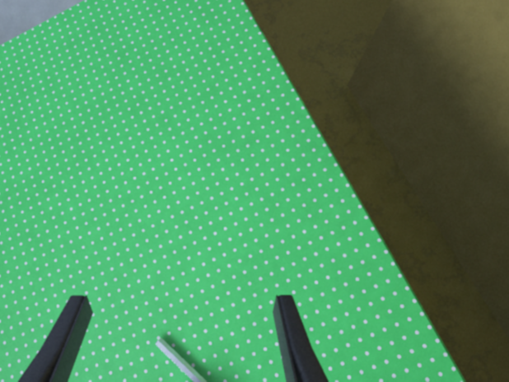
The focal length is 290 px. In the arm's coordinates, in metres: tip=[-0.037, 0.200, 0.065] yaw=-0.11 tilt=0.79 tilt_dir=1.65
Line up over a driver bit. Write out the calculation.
Driver bit: at (179, 361)
Where the gripper would land if lowered straight down: (223, 272)
Error right in the image ≈ -0.033 m
Error up in the image ≈ -0.064 m
Image right, in the arm's axes = (cos(yaw), sin(yaw)) = (cos(-0.11), sin(-0.11)) = (0.994, -0.110)
Image up, in the arm's axes = (-sin(yaw), cos(yaw)) = (0.110, 0.994)
Move = error right × image right + error up × image up = -0.033 × (0.994, -0.110) + (-0.064) × (0.110, 0.994) = (-0.040, -0.060) m
Target = tip + move = (-0.037, 0.200) + (-0.040, -0.060) = (-0.077, 0.140) m
Distance to move = √((-0.040)² + (-0.060)²) = 0.072 m
Lined up before moving (within 0.02 m)? 0.072 ≥ 0.02, so no
